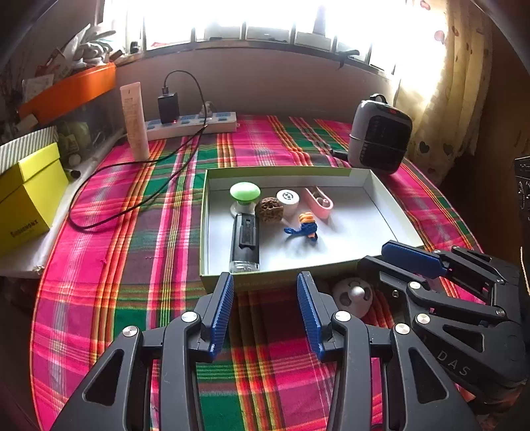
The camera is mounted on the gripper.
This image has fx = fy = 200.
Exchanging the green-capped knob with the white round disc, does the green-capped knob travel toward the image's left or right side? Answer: right
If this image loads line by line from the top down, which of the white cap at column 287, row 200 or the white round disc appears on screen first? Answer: the white cap
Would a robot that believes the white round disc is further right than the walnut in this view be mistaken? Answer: no
